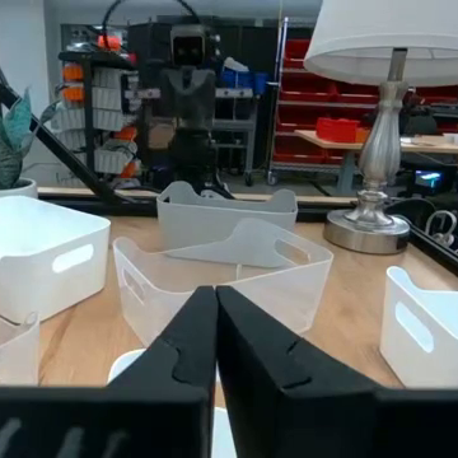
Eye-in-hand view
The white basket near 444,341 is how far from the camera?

about 28.3 cm

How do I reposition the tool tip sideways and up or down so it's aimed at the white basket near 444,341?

17.7 cm right, 11.5 cm down

